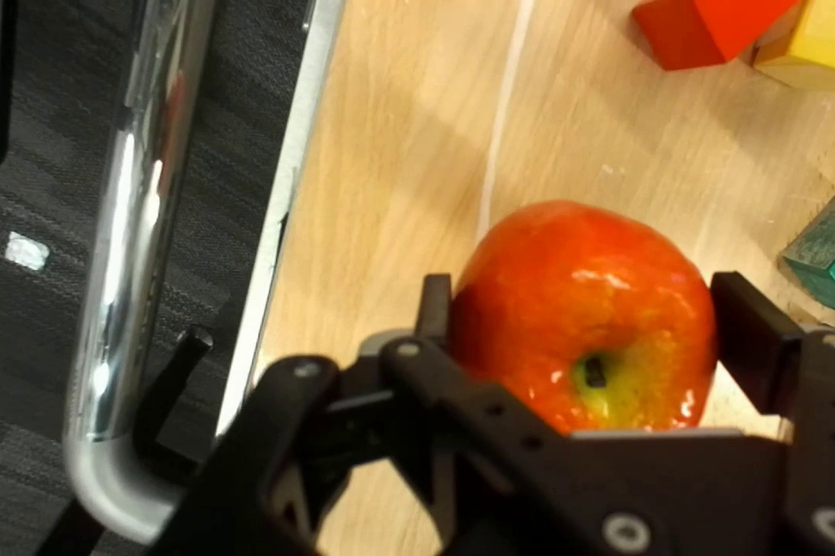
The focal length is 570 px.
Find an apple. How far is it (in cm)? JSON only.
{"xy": [582, 310], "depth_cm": 13.4}
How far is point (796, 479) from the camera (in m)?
0.075
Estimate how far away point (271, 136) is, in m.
0.900
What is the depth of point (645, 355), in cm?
13.9
